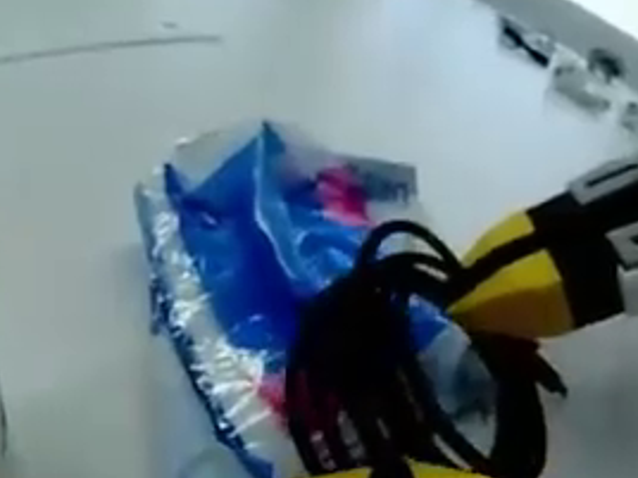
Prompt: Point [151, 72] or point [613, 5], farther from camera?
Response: Point [613, 5]

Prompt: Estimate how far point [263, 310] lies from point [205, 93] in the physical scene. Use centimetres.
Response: 21.5 centimeters

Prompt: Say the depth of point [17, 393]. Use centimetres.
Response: 13.8 centimeters

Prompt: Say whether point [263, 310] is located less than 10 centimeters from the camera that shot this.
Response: No

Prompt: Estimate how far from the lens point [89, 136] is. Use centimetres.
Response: 25.9 centimeters

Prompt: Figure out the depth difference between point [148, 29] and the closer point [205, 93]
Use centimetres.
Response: 7.5 centimeters

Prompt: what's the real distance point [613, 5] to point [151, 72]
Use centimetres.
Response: 223.2 centimeters

